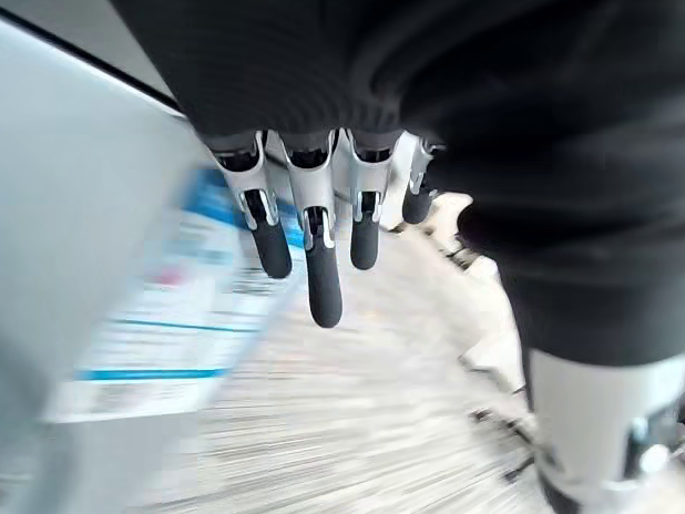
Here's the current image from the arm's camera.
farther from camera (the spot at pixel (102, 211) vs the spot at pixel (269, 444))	the spot at pixel (269, 444)
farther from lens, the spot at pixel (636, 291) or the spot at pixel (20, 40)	the spot at pixel (20, 40)
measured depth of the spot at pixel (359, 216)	0.16 m
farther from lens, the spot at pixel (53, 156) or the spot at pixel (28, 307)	the spot at pixel (28, 307)
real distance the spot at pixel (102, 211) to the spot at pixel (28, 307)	0.05 m
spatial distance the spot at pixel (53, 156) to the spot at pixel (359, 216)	0.11 m
